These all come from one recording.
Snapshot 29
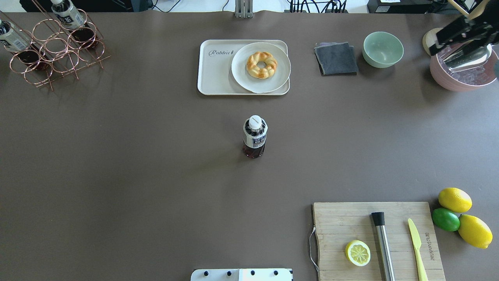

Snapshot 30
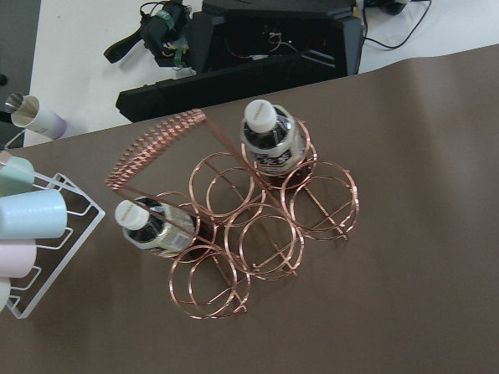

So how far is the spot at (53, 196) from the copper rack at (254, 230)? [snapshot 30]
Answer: roughly 11.9 inches
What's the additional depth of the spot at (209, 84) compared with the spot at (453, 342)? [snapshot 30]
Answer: roughly 7.1 inches
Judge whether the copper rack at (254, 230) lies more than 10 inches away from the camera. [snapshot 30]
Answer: yes
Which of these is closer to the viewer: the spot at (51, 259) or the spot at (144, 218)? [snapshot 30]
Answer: the spot at (144, 218)
